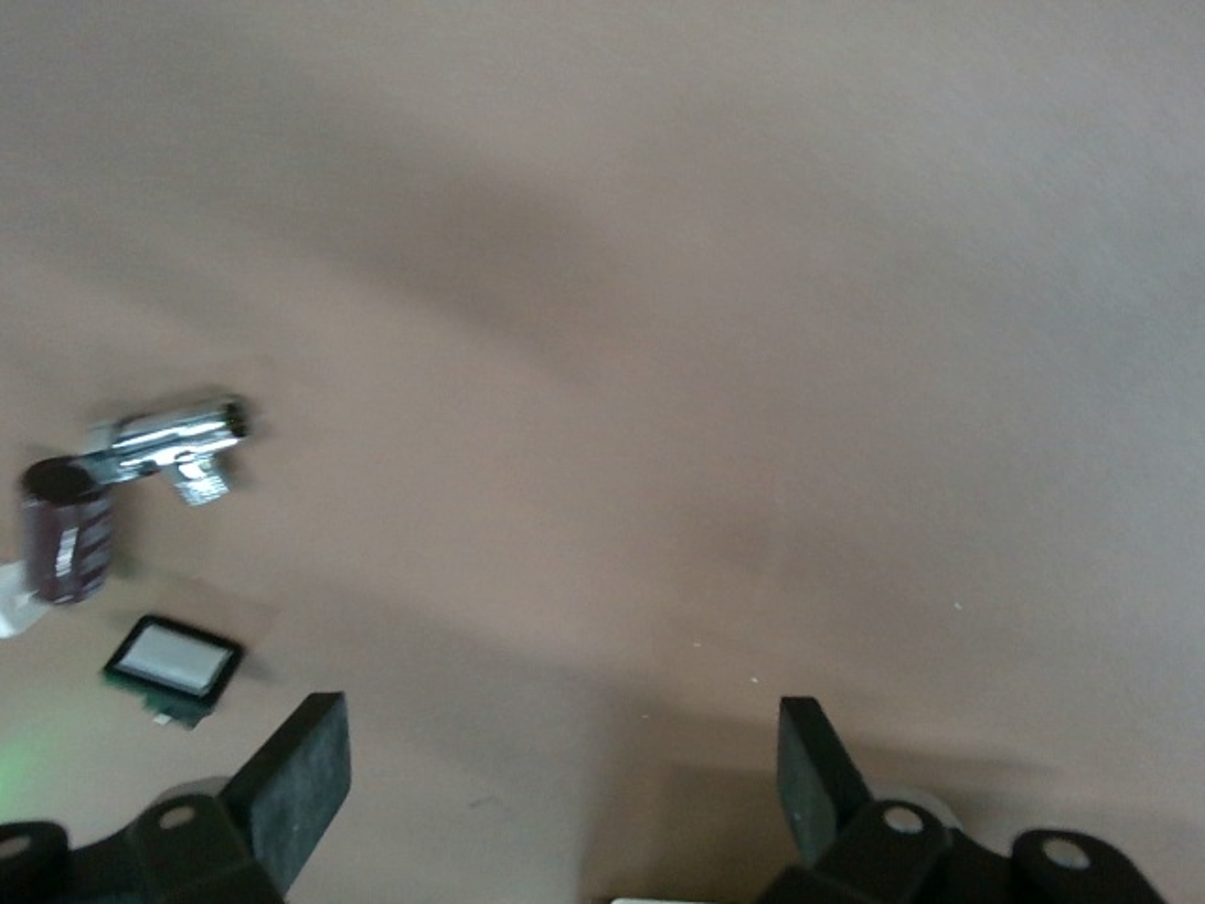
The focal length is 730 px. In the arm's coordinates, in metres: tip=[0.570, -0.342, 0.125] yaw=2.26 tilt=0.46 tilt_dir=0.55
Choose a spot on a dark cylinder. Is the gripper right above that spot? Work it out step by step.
Dark cylinder: at (70, 537)
Where the gripper would land: (603, 441)
Gap right in the picture ≈ -0.215 m
Gap up in the picture ≈ -0.036 m
Picture right, in the arm's axes = (cos(yaw), sin(yaw)) = (cos(2.26), sin(2.26)) = (-0.636, 0.772)
Picture up, in the arm's axes = (-sin(yaw), cos(yaw)) = (-0.772, -0.636)
Move = gap right · picture right + gap up · picture up = -0.215 · (-0.636, 0.772) + (-0.036) · (-0.772, -0.636) = (0.165, -0.143) m
Goal = tip + move = (0.570, -0.342) + (0.165, -0.143) = (0.735, -0.485) m
Length of the move = √(0.165² + (-0.143)²) = 0.218 m
Lined up (within 0.02 m)? 0.218 ≥ 0.02, so no
